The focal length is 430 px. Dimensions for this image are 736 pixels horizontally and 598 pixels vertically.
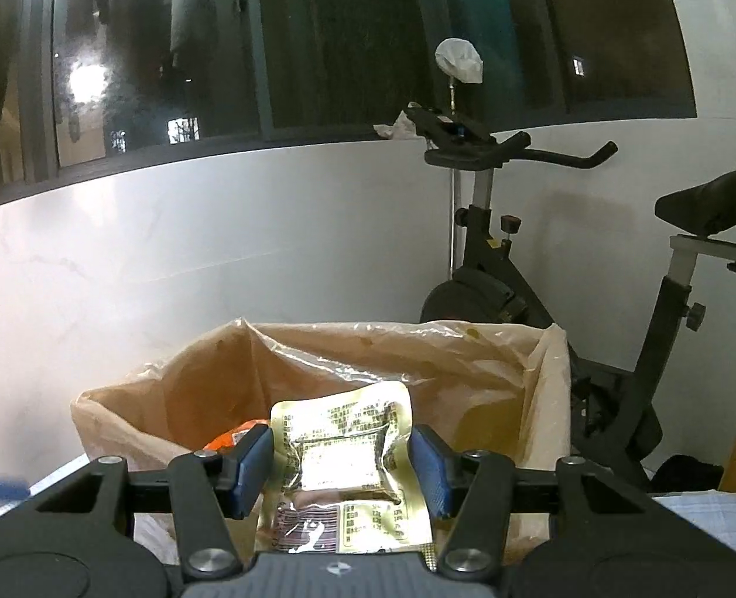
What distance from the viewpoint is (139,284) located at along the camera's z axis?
106.2 centimetres

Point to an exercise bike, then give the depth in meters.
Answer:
(519, 290), 1.181 meters

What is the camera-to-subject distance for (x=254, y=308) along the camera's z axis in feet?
4.160

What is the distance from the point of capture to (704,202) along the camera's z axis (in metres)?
0.548

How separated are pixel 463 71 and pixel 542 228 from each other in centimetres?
64.8

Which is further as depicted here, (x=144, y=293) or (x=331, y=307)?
(x=331, y=307)

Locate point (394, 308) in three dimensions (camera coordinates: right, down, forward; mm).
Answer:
(92, 32, 1524)

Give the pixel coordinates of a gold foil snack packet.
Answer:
[343,437]

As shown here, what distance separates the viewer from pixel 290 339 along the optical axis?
37.9cm

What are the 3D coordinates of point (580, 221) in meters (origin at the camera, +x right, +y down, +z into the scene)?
(0.590, -0.222, 1.104)

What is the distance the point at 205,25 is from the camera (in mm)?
1144

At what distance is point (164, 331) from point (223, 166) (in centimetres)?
49.6

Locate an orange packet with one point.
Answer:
(235, 438)

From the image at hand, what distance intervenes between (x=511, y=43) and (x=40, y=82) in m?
1.492

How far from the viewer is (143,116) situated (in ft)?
3.593

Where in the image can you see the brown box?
(167, 402)

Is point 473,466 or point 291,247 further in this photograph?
point 291,247

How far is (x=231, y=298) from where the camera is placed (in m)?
1.220

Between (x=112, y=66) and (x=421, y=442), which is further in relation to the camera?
(x=112, y=66)

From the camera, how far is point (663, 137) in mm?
838

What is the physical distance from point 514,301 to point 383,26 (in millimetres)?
1125
